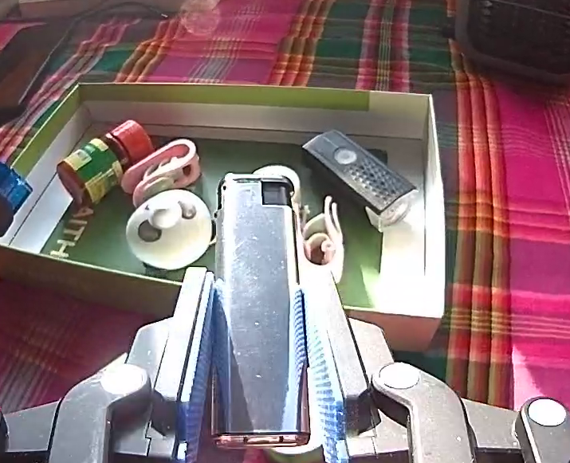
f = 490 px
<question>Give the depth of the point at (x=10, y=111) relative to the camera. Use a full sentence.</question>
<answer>The estimated depth of the point at (x=10, y=111) from the camera is 14 inches.</answer>
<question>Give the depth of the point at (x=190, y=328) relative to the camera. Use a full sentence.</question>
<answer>The estimated depth of the point at (x=190, y=328) from the camera is 4 inches.</answer>
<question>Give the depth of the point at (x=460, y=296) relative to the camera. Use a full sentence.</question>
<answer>The estimated depth of the point at (x=460, y=296) from the camera is 9 inches.</answer>
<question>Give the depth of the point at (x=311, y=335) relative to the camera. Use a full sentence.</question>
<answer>The estimated depth of the point at (x=311, y=335) from the camera is 4 inches.</answer>
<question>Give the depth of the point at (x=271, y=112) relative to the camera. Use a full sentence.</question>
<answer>The estimated depth of the point at (x=271, y=112) from the camera is 12 inches.</answer>
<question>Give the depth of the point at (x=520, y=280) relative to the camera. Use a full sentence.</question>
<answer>The estimated depth of the point at (x=520, y=280) from the camera is 9 inches.</answer>
